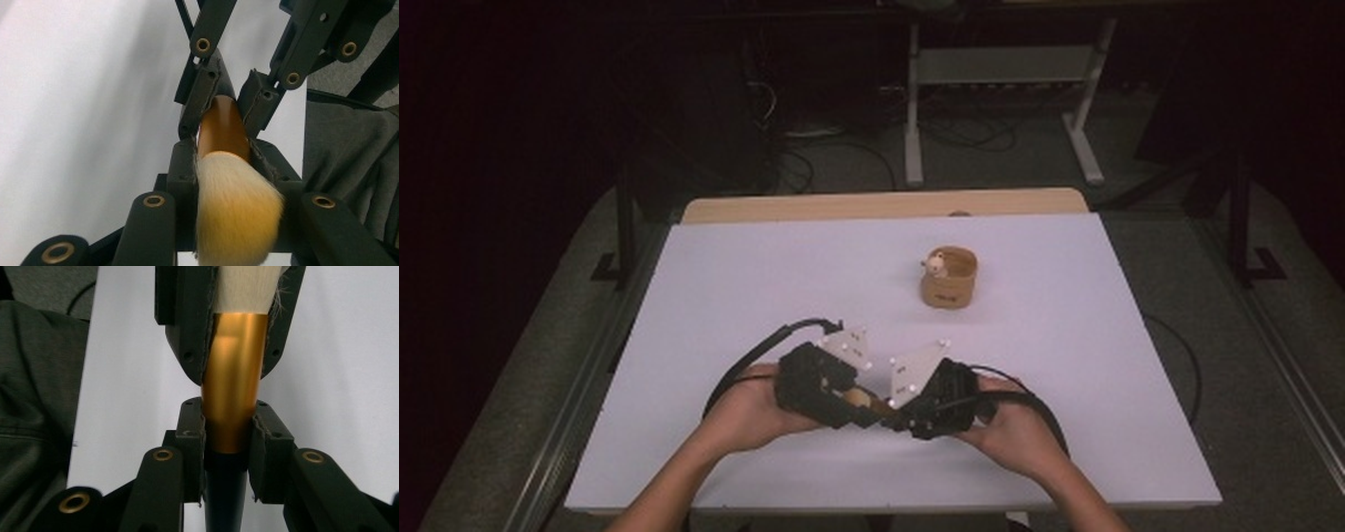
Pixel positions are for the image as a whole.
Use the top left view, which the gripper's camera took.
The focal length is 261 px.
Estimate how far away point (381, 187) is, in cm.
29.2
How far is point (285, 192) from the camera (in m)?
0.075
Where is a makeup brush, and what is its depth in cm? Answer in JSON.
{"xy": [234, 198], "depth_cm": 6.8}
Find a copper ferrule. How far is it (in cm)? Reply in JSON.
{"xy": [222, 129], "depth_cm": 9.4}
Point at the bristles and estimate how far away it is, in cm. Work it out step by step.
Pixel: (236, 221)
Edge pixels: (199, 211), (281, 211)
Size in the image = 281 - 199 = 82 px
True size ≈ 2.2 cm
Distance from the camera = focal length × true size / size in the image = 261 × 2.2 / 82 = 7.0 cm
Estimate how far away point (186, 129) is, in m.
0.108
